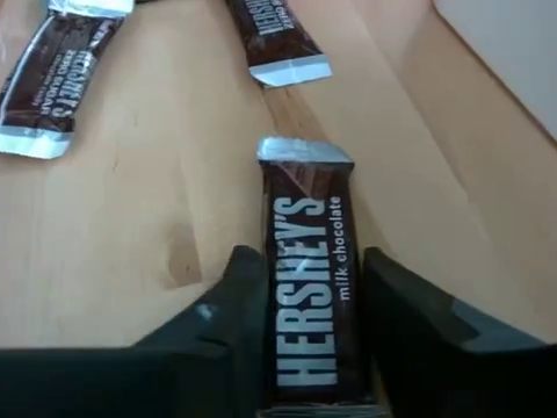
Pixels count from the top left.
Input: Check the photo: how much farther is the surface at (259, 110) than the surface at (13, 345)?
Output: Around 1.4 inches.
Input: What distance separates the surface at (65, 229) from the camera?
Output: Around 4.1 inches.
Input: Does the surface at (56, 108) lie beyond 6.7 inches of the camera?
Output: No.
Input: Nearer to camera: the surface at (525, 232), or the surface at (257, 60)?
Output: The surface at (525, 232).
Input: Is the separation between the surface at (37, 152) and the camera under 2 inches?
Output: No.
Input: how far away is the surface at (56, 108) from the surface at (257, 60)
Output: Around 2.7 inches.
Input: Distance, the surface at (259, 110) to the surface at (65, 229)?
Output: Around 2.7 inches.
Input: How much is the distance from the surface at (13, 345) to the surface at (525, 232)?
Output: Around 5.5 inches.
